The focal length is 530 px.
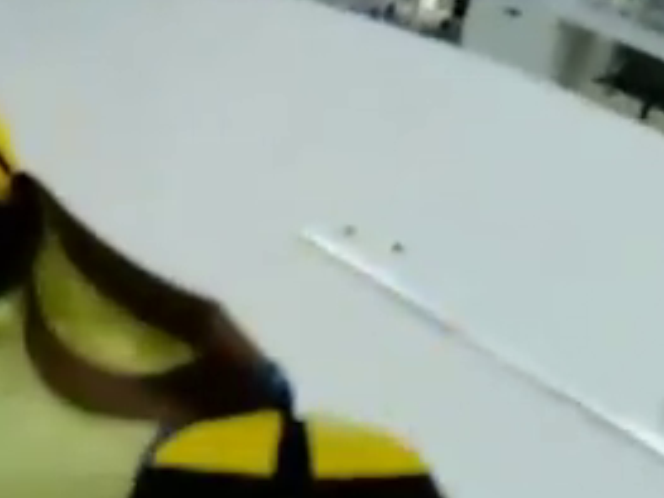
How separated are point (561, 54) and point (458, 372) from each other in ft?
7.208

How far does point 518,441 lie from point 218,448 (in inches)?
7.30

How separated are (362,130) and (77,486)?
405mm

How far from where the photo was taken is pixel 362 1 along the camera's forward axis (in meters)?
2.619

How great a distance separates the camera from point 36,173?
1.118ft

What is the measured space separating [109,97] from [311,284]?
31.0 cm

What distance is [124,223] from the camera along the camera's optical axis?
0.316m

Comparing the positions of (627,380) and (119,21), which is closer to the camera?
(627,380)

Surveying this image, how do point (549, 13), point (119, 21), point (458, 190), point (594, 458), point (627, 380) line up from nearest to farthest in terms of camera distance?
point (594, 458)
point (627, 380)
point (458, 190)
point (119, 21)
point (549, 13)

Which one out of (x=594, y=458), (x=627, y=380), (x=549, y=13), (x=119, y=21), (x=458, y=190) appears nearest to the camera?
(x=594, y=458)

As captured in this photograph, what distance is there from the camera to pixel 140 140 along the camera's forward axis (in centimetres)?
40.8

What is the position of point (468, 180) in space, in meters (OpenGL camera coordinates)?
(0.118, 0.056, -0.445)

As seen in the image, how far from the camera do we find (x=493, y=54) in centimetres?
204.8

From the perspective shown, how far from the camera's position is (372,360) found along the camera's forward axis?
0.264 metres

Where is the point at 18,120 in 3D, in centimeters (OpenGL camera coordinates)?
(-27.8, 10.7, -40.1)

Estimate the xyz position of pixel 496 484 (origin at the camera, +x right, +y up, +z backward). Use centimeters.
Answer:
(7.3, -10.6, -21.2)

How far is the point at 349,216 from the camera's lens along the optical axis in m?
0.370

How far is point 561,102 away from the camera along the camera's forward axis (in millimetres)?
716

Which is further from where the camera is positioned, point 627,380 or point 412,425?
point 627,380

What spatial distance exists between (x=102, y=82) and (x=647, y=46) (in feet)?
6.861

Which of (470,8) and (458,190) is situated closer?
(458,190)

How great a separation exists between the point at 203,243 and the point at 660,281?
1.119 feet

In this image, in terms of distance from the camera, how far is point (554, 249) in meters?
0.377
